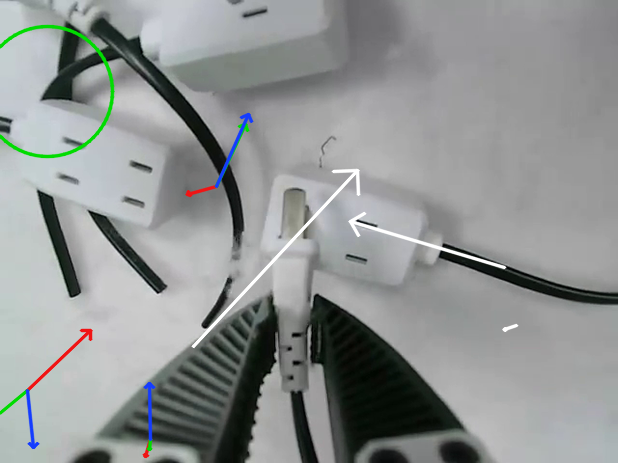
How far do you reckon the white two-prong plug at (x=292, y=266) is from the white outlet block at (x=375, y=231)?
3.3 centimetres
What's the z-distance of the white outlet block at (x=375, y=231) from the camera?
14.0 centimetres
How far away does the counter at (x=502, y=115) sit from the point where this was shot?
13.4 centimetres
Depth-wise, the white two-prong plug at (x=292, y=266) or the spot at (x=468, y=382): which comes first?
the white two-prong plug at (x=292, y=266)
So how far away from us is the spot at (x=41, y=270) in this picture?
19.0 centimetres
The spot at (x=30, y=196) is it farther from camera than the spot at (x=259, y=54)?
yep
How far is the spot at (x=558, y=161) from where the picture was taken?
13.6 centimetres
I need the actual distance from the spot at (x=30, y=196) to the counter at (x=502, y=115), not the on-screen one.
18.0 centimetres
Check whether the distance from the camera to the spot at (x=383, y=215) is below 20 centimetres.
yep
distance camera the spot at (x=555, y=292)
14.4 centimetres
